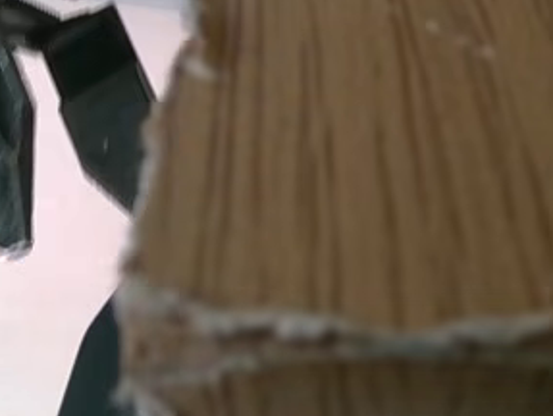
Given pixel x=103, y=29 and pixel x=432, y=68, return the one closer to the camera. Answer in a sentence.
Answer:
I'd say pixel x=432, y=68.
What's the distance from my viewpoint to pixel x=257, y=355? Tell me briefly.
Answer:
About 55mm.
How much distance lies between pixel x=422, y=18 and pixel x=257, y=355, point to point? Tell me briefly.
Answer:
Estimated: 31mm.
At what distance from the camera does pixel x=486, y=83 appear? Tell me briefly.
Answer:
Depth: 61mm.
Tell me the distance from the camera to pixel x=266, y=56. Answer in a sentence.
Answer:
Its depth is about 62mm.
